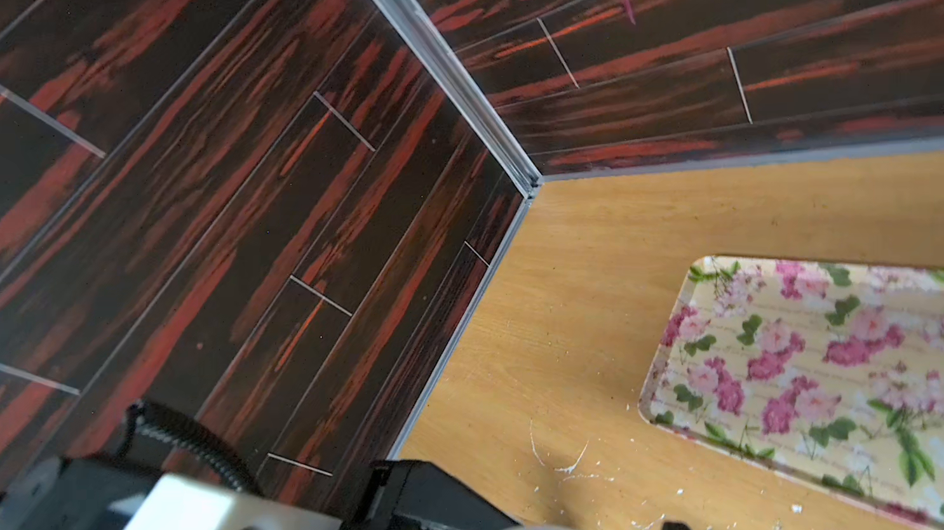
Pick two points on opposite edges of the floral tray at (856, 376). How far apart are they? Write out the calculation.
Physical size ≈ 21.2 cm
Edge pixels: (825, 489), (851, 264)
Apparent size = √((851 - 825)² + (489 - 264)²) = 226 px
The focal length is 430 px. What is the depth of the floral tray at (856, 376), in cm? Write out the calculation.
Distance = focal length · physical size / apparent size = 430 · 21.2 / 226 = 40.3 cm
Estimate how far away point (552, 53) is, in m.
0.620
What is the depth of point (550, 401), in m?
0.585
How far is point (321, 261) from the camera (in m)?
0.660
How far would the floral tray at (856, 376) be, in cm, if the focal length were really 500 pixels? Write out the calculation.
Distance = focal length · physical size / apparent size = 500 · 21.2 / 226 = 46.9 cm
